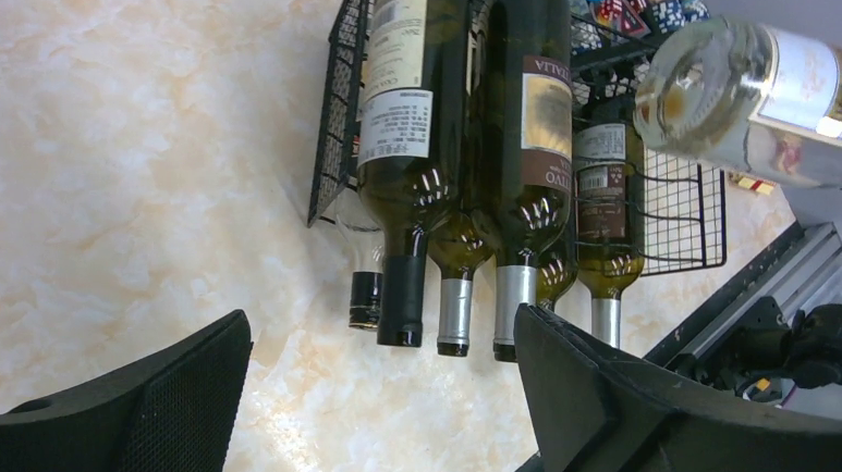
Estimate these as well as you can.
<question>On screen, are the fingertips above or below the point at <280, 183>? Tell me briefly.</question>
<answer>In the 2D image, the fingertips are below the point at <280, 183>.</answer>
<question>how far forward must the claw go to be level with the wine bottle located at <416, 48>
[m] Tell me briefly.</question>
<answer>Roughly 0.22 metres.</answer>
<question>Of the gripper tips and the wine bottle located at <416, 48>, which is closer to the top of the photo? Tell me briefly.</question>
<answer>The wine bottle located at <416, 48> is closer to the top edge than the gripper tips.</answer>
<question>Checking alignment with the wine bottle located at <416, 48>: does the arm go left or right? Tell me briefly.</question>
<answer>From what I can see, right.</answer>
